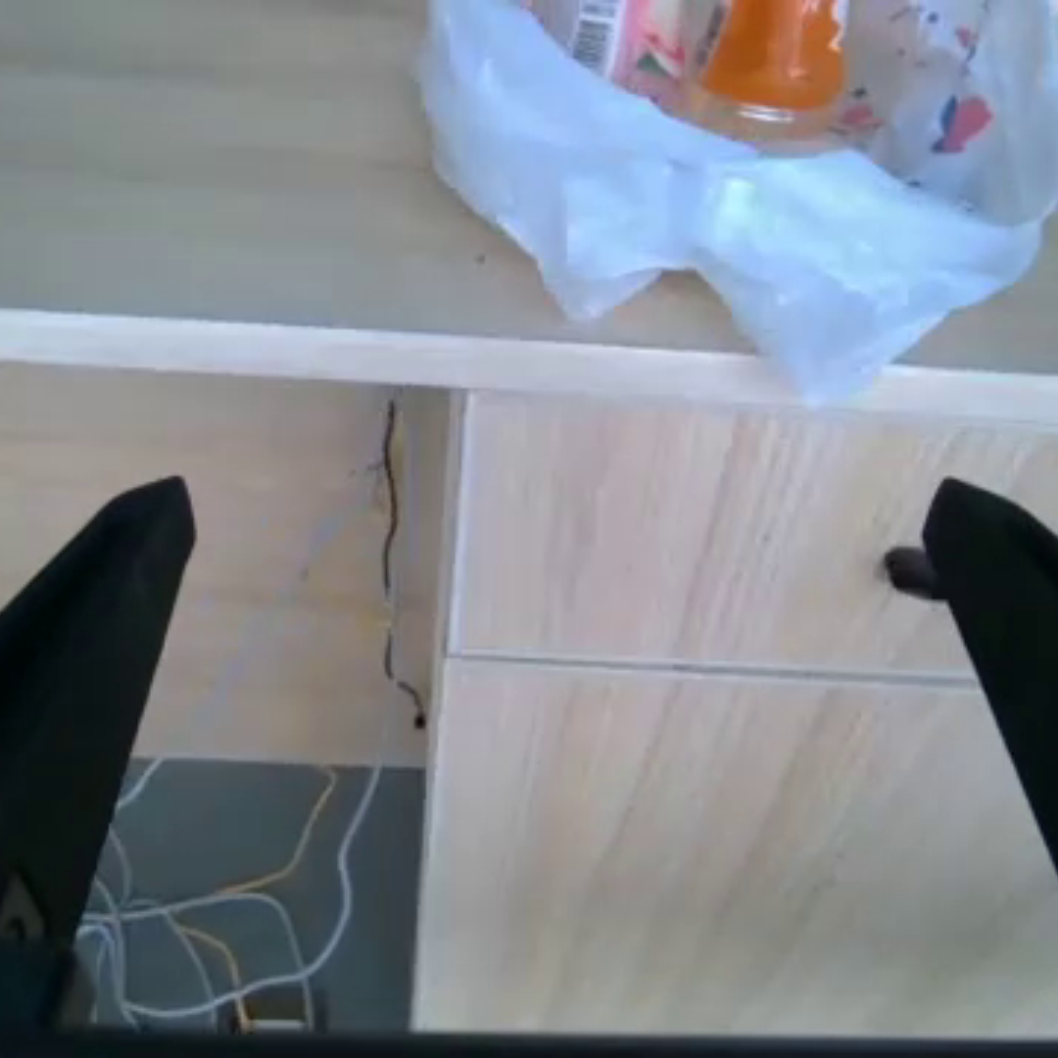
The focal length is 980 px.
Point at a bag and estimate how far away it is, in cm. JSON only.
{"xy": [792, 204], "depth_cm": 28.5}
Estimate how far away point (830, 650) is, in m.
0.420
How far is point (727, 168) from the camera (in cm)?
28.2
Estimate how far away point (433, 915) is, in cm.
57.7
